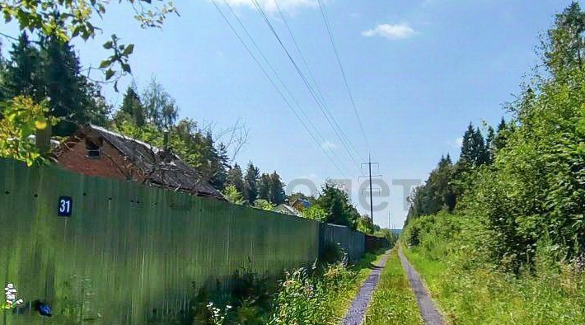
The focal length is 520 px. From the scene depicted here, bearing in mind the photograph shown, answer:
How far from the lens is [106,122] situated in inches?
2325

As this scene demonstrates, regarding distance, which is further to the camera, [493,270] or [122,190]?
[493,270]

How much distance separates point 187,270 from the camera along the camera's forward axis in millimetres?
7366

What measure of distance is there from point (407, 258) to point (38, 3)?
39.6 metres

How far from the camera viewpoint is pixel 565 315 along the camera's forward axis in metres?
5.33

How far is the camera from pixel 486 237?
11.6m

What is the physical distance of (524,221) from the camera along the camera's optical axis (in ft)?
30.8

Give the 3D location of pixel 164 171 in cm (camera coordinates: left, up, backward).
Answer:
(332, -22, -1466)

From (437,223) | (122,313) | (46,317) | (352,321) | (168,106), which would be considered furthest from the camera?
(168,106)

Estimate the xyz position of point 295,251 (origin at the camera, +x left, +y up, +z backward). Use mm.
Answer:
(-167, -2522, -15212)

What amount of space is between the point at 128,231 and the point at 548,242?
20.7 feet

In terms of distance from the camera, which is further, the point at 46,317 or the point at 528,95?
the point at 528,95

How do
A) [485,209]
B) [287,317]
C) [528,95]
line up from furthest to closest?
[528,95], [485,209], [287,317]

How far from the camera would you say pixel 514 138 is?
39.5ft

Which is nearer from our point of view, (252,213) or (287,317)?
(287,317)

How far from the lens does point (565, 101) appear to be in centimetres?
989

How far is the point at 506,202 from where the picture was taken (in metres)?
10.8

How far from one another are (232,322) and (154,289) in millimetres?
1395

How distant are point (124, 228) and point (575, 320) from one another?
15.4 feet

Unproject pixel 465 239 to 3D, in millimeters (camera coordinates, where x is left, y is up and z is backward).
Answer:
(-5327, -2372, -15436)

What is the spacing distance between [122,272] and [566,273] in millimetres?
5359

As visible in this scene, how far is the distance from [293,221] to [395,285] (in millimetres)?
3979

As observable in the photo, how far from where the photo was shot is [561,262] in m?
6.94
